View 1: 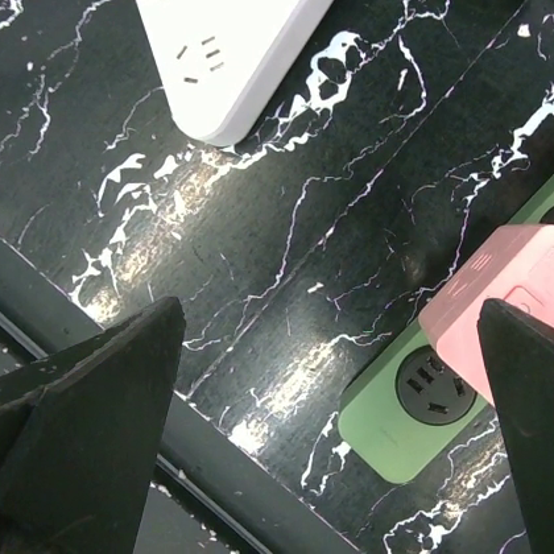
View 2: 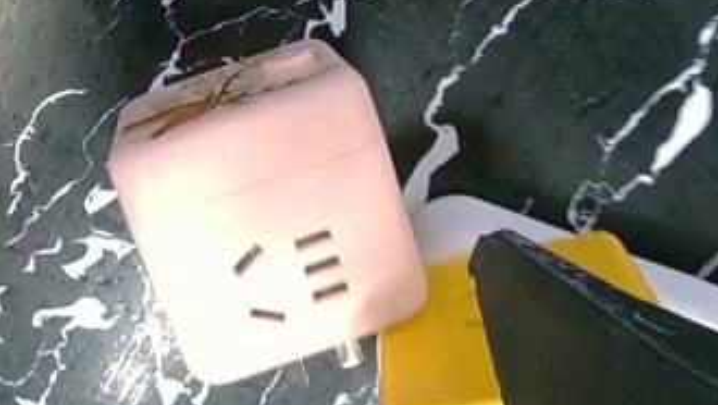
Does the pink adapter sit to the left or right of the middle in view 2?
Left
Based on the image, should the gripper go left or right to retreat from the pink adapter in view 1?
Left
